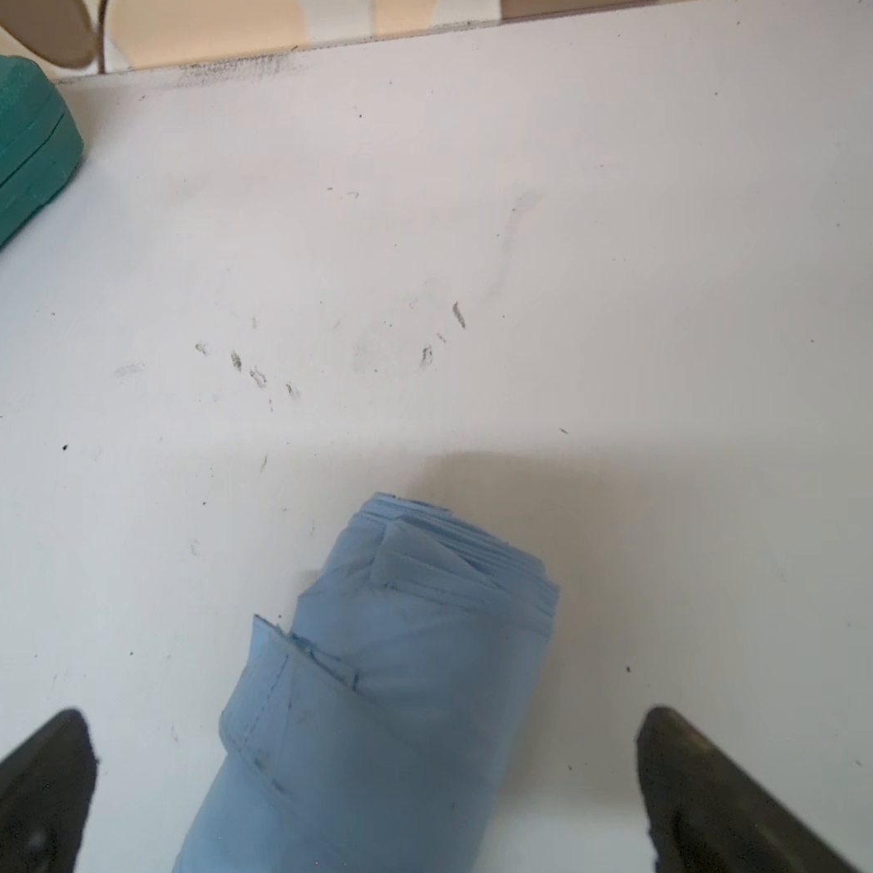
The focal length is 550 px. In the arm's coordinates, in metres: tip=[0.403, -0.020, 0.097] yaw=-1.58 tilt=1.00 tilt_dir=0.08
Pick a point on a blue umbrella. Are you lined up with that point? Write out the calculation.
Blue umbrella: pixel (394, 672)
Spot straight below the gripper: (385, 753)
Gap right in the picture ≈ 0.003 m
Gap up in the picture ≈ 0.017 m
Picture right, in the arm's axes = (cos(yaw), sin(yaw)) = (cos(-1.58), sin(-1.58)) = (-0.009, -1.000)
Picture up, in the arm's axes = (-sin(yaw), cos(yaw)) = (1.000, -0.009)
Move = gap right × picture right + gap up × picture up = 0.003 × (-0.009, -1.000) + 0.017 × (1.000, -0.009) = (0.017, -0.003) m
New position = tip + move = (0.403, -0.020) + (0.017, -0.003) = (0.420, -0.023) m
Length of the move = √(0.017² + (-0.003)²) = 0.017 m
Lined up (within 0.02 m)? 0.017 < 0.02, so yes
